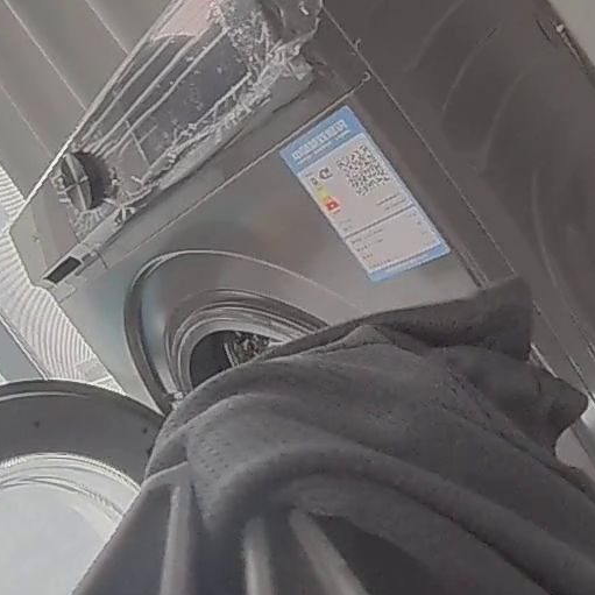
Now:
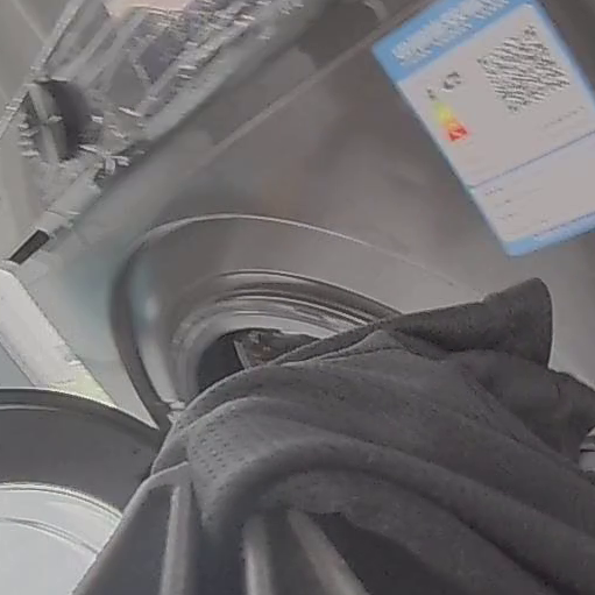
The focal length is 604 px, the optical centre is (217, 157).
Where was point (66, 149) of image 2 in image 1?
[93, 200]
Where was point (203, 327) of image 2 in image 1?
[194, 329]
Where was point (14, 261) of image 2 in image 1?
[50, 280]
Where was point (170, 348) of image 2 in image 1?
[171, 347]
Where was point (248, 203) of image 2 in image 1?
[215, 242]
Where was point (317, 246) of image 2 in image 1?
[260, 272]
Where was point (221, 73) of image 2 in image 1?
[193, 160]
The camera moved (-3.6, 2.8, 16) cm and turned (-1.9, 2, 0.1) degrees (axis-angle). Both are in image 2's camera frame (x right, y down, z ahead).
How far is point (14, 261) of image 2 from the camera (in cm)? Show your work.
In image 1: (50, 280)
Lens distortion: too large to triangulate
Depth ≈ 58.5 cm
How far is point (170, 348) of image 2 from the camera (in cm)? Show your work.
In image 1: (171, 347)
Lens distortion: too large to triangulate
Depth ≈ 49.4 cm
